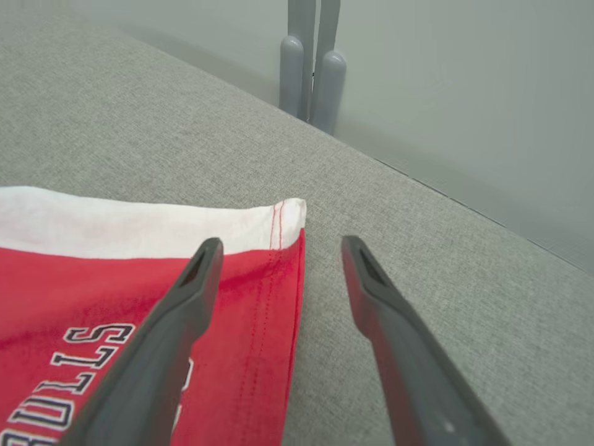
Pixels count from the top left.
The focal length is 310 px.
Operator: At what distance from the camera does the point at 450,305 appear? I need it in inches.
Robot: Estimated at 7.1 in.
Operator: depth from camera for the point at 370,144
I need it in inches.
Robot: About 20.6 in from the camera.
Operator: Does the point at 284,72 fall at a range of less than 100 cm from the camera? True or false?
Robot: True.
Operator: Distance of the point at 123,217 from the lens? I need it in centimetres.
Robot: It's about 17.0 cm away.
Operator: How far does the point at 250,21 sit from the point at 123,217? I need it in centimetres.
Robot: roughly 42.2 cm
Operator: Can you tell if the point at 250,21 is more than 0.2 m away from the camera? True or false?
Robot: True.
